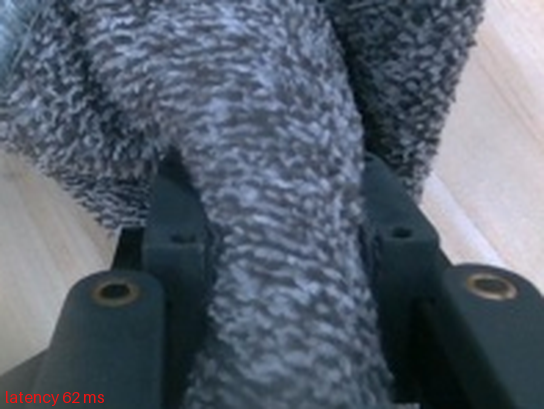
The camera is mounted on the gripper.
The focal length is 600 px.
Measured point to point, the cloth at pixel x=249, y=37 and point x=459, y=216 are 3.1 inches apart.
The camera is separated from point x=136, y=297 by 2.7 inches.
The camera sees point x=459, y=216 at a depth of 5.5 inches.
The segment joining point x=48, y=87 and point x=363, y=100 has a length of 1.9 inches.
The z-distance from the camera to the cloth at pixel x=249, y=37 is 3.2 inches.
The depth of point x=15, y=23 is 3.0 inches.
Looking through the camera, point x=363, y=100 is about 3.9 inches away.
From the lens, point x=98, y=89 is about 3.3 inches away.
